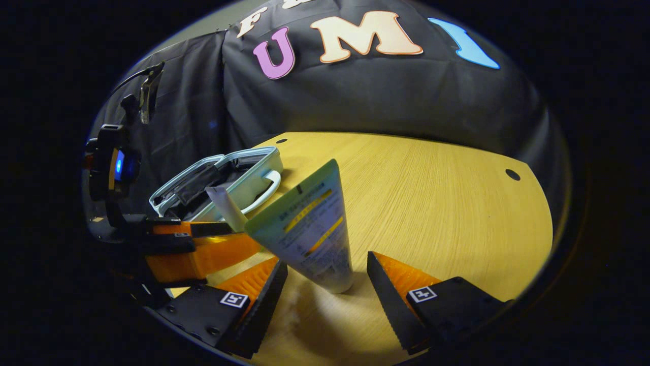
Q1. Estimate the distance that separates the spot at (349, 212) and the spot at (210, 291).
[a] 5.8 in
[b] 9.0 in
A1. b

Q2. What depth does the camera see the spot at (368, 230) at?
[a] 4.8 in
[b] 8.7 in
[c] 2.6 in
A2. b

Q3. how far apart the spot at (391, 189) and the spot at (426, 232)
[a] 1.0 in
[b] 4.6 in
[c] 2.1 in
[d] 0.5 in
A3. b

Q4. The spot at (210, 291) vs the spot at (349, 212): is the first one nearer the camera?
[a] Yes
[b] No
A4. a

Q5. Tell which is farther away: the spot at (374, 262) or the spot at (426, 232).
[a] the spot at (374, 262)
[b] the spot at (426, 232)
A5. b

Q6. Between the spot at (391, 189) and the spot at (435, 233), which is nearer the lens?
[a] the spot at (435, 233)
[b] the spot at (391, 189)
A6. a

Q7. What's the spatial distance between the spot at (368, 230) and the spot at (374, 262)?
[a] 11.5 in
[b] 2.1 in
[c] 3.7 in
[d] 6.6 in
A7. c

